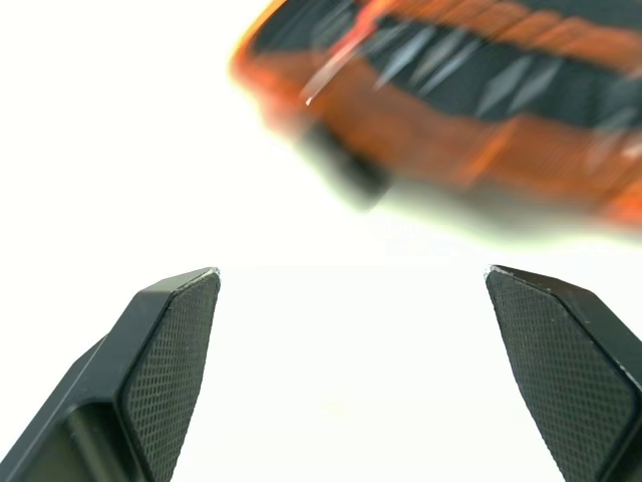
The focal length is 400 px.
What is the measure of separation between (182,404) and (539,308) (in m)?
0.074

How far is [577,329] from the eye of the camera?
67 millimetres

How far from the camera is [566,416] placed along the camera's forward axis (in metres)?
0.071

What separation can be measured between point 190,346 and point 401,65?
0.445 feet

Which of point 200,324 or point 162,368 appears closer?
point 162,368

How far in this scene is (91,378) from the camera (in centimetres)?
5.8

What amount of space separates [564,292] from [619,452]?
2.7cm

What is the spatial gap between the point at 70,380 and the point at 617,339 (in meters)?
0.087

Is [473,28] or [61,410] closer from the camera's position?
[61,410]

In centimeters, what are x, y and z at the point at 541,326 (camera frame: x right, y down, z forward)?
(4.4, 1.8, 7.8)

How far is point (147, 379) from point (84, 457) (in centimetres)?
1.3

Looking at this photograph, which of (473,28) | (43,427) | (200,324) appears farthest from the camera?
(473,28)

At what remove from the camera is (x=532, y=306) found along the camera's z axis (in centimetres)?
8.1

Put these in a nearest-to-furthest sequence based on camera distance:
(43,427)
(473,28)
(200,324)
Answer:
(43,427) < (200,324) < (473,28)

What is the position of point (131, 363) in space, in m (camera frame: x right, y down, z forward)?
(-0.029, 0.019, 0.060)

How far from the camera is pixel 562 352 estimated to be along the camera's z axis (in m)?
0.072

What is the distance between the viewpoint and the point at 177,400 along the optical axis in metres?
0.075

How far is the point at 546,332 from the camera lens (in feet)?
0.252

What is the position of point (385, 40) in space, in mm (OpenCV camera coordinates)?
(28, -83, 165)

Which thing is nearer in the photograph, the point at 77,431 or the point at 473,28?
the point at 77,431

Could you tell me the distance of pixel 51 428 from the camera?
0.053m

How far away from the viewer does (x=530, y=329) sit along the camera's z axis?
0.083m

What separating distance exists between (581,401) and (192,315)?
74 mm
